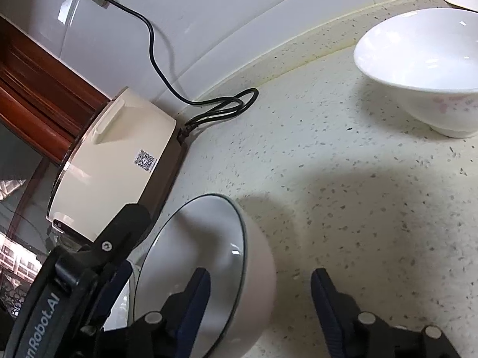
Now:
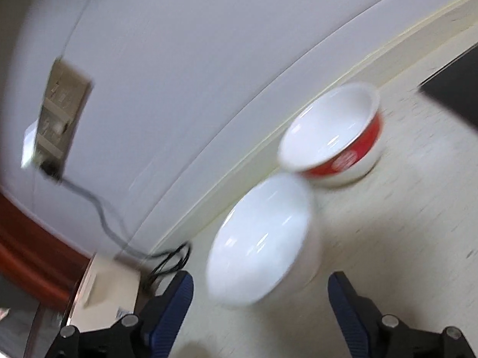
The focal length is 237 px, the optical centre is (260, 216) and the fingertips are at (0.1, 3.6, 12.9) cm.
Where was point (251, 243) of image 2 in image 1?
[415, 56]
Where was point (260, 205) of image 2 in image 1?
[442, 25]
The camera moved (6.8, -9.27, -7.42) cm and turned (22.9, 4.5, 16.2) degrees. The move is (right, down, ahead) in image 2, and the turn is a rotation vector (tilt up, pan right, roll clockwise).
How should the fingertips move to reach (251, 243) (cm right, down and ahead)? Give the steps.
In image 1: (415, 56)
Lens distortion: too large to triangulate
Estimated depth ≈ 22.7 cm
Right of the camera = (x - centre x) * depth / focal length = (251 - 260) * 22.7 / 237 = -0.9 cm
Down from the camera = (y - centre y) * depth / focal length = (243 - 216) * 22.7 / 237 = 2.6 cm
From the fingertips = (right, down, depth) - fingertips = (-0.9, 2.6, 22.7) - (0.1, 3.6, 12.9) = (-1.0, -1.0, 9.8) cm
Between the fingers? no
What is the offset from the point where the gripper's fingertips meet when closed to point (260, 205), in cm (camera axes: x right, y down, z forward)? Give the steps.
In image 1: (442, 25)
Lens distortion: too large to triangulate
Estimated depth ≈ 21.9 cm
Right of the camera = (x - centre x) * depth / focal length = (260 - 260) * 21.9 / 237 = 0.0 cm
Down from the camera = (y - centre y) * depth / focal length = (205 - 216) * 21.9 / 237 = -1.0 cm
From the fingertips = (right, down, depth) - fingertips = (0.0, -1.0, 21.9) - (0.1, 3.6, 12.9) = (-0.1, -4.6, 9.0) cm
Between the fingers? no
